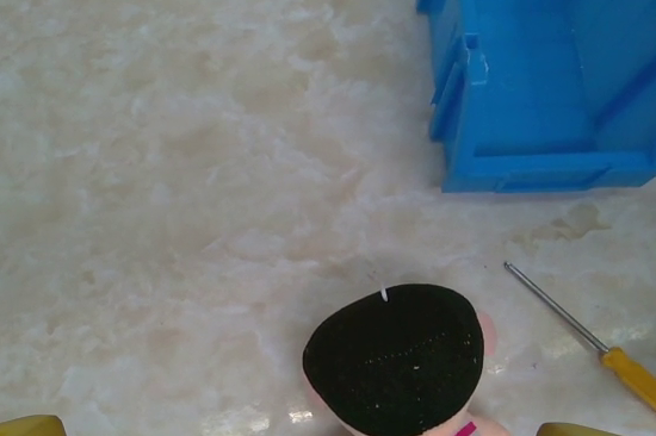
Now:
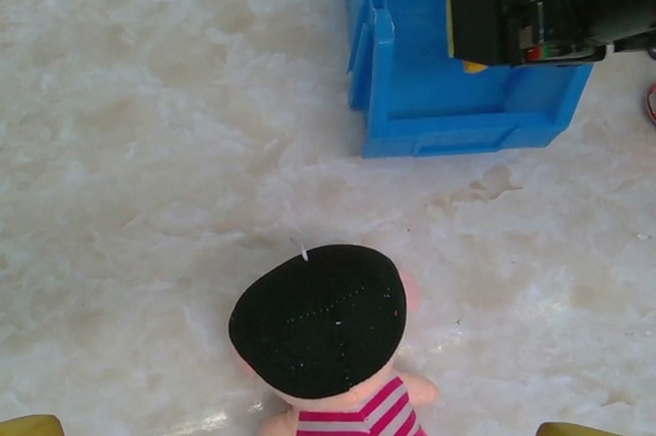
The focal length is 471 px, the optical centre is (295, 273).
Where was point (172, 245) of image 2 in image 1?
[248, 270]
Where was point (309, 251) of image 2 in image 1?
[388, 290]
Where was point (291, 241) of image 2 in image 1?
[366, 273]
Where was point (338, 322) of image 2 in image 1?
[416, 366]
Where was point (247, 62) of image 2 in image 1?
[328, 90]
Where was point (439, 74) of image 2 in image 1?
[525, 105]
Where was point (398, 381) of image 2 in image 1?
[472, 427]
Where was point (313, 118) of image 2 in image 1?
[392, 148]
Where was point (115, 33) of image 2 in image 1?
[201, 60]
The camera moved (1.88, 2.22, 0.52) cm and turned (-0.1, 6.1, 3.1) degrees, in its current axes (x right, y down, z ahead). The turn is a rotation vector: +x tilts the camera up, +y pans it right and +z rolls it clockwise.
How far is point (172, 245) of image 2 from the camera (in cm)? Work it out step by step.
Same point in image 1: (248, 270)
Lens distortion: small
With the camera's turn undone = (248, 270) rotated by (0.1, -6.1, -3.1) degrees = (197, 273)
Disparity in y = 273 − 245 = 28 px
Pixels from centre = 273 − 273 = 0 px
Depth = (focal length × move down − pixels from centre × move ahead) ÷ disparity = (471 × 2.22 − 0 × 0.52) ÷ 28 = (1045.62 − 0) ÷ 28 = 1045.62 ÷ 28 = 37.3 cm
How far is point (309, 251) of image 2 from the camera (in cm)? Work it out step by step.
Same point in image 1: (388, 290)
Lens distortion: small
With the camera's turn undone = (388, 290) rotated by (0.1, -6.1, -3.1) degrees = (338, 285)
Disparity in y = 285 − 251 = 34 px
Pixels from centre = 285 − 273 = 12 px
Depth = (focal length × move down − pixels from centre × move ahead) ÷ disparity = (471 × 2.22 − 12 × 0.52) ÷ 34 = (1045.62 − 6.24) ÷ 34 = 1039.38 ÷ 34 = 30.6 cm
